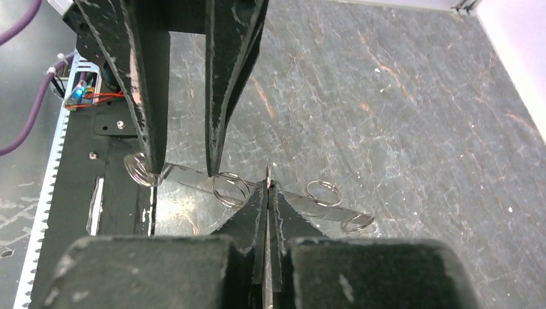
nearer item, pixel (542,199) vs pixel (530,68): Pixel (542,199).
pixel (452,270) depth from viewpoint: 31 mm.
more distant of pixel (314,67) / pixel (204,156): Pixel (314,67).
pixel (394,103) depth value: 501 mm.
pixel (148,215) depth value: 347 mm.
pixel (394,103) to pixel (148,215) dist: 439 mm.
